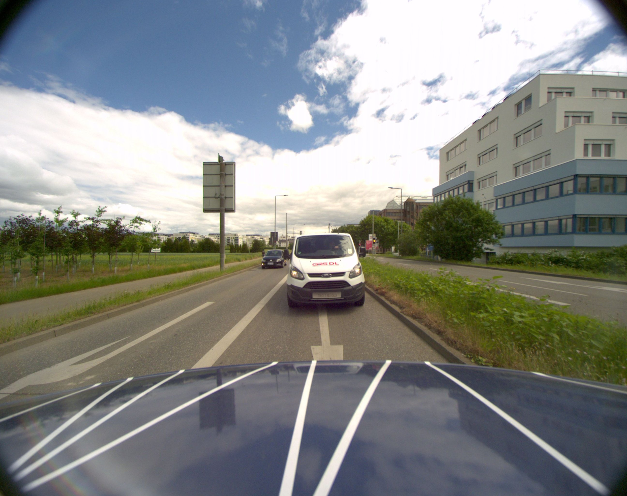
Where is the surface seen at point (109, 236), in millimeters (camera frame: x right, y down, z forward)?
(-17352, -1185, 18652)

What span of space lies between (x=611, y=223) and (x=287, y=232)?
174 feet

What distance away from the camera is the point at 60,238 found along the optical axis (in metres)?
18.5

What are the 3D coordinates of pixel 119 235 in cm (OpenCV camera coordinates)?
(-1676, -127, 1894)

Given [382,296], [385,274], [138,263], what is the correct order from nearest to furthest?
1. [382,296]
2. [385,274]
3. [138,263]

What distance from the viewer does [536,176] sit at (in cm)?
2372

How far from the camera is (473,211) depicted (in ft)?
58.2

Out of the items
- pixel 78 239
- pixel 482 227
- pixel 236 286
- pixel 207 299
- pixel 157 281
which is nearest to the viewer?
pixel 207 299

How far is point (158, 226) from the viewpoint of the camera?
21.6m

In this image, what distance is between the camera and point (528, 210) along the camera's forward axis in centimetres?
2462

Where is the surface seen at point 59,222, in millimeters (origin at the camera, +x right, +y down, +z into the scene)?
(-24590, -2702, 21198)

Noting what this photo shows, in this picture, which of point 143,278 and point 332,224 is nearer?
point 143,278

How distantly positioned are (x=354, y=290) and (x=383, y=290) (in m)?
1.71

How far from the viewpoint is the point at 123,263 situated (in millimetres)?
28435

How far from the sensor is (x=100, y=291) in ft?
37.9

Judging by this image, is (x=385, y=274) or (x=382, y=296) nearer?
(x=382, y=296)

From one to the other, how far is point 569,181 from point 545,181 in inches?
76.4

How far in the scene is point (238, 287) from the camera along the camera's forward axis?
9636 mm

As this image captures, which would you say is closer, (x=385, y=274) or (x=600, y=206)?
(x=385, y=274)

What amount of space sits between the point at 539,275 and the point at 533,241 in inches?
707

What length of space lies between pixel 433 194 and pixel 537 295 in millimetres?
41983

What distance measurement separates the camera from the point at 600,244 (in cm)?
2033

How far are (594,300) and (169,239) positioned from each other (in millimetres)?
87022
